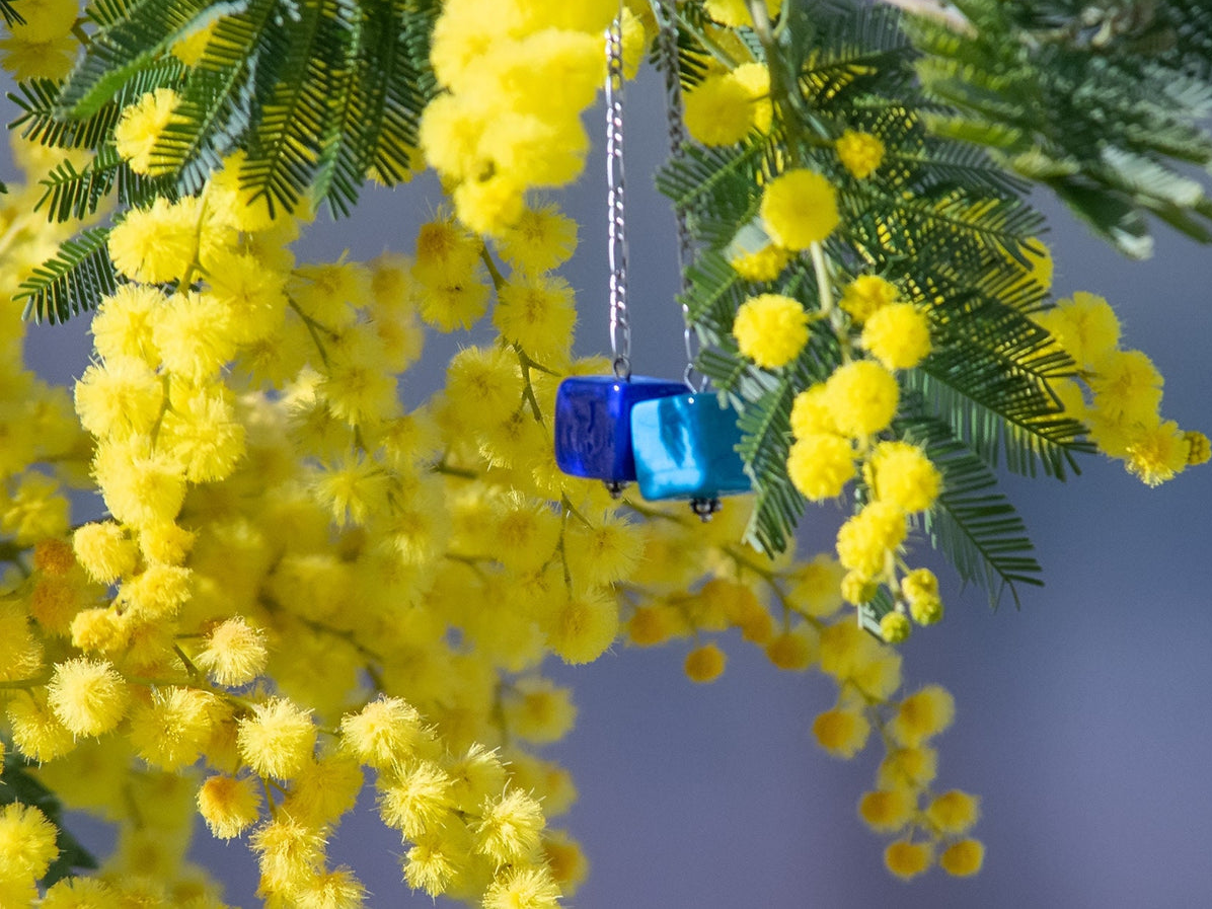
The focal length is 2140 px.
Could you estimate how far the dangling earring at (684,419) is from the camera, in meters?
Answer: 0.225
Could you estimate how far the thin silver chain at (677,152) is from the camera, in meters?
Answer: 0.245
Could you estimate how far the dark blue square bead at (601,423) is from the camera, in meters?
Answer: 0.237
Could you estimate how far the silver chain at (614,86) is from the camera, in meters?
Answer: 0.237
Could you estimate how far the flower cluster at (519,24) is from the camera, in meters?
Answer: 0.186
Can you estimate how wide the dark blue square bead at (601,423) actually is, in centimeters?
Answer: 1.1
